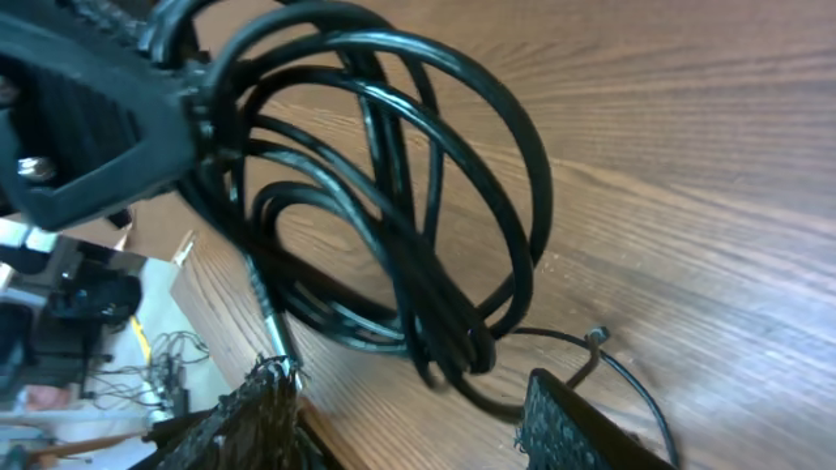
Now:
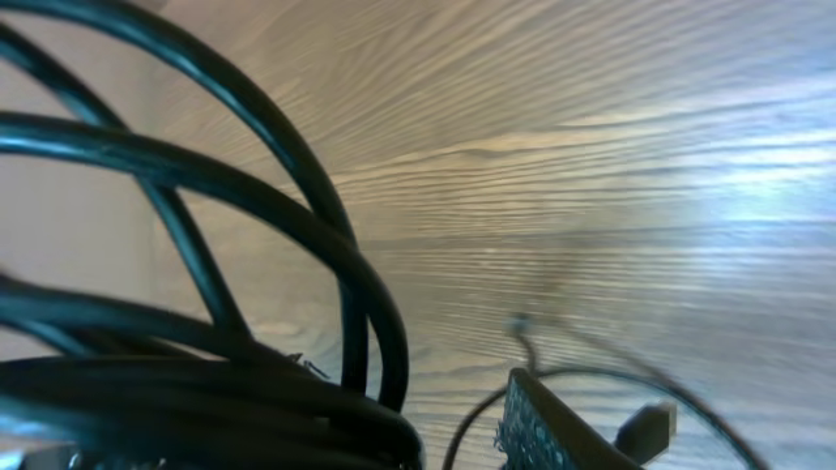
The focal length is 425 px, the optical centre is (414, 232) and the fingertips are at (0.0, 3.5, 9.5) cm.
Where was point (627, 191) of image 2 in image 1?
[697, 259]
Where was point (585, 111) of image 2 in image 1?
[694, 182]
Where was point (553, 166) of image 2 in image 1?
[644, 213]
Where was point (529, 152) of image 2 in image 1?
[629, 194]
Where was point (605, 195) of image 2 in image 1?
[677, 254]
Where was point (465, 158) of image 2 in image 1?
[571, 175]
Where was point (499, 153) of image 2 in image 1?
[603, 184]
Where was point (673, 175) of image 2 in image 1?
[742, 263]
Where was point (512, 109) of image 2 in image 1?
[632, 153]
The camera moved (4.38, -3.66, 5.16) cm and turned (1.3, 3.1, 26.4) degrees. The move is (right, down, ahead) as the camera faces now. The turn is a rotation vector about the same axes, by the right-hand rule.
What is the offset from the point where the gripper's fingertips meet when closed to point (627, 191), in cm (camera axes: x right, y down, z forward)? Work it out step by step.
In image 1: (697, 259)
Lens distortion: small
Corrected for the turn = (697, 259) rotated by (-1.3, -3.1, -26.4) degrees = (651, 148)
Parallax in y = 148 - 191 = -43 px
Pixels from centre = 148 - 232 = -84 px
Depth = (focal length · move down - pixels from centre · move ahead) / parallax = (425 · (-3.66) - (-84) · 5.16) / (-43) = (-1555.5 - (-433.44)) / (-43) = -1122.06 / (-43) = 26.1 cm
Right of the camera = (x - centre x) · depth / focal length = (627 - 414) · 26.1 / 425 = 13.1 cm
Down from the camera = (y - centre y) · depth / focal length = (191 - 232) · 26.1 / 425 = -2.5 cm
Offset = (right, down, depth) - fingertips = (13.1, -2.5, 26.1) - (0.0, 3.5, 9.5) = (13.1, -6.0, 16.6) cm
Between the fingers? no
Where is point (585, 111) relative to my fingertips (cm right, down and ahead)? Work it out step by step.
In image 1: (694, 182)
Lens distortion: small
Corrected for the turn = (694, 182) rotated by (-1.3, -3.1, -26.4) degrees = (615, 83)
Parallax in x = 615 - 585 = 30 px
Pixels from centre = 615 - 414 = 201 px
Depth = (focal length · move right - pixels from centre · move ahead) / parallax = (425 · 4.38 - 201 · 5.16) / 30 = (1861.5 - 1037.16) / 30 = 824.34 / 30 = 27.5 cm
Right of the camera = (x - centre x) · depth / focal length = (585 - 414) · 27.5 / 425 = 11.1 cm
Down from the camera = (y - centre y) · depth / focal length = (111 - 232) · 27.5 / 425 = -7.8 cm
Offset = (right, down, depth) - fingertips = (11.1, -7.8, 27.5) - (0.0, 3.5, 9.5) = (11.1, -11.3, 18.0) cm
Between the fingers? no
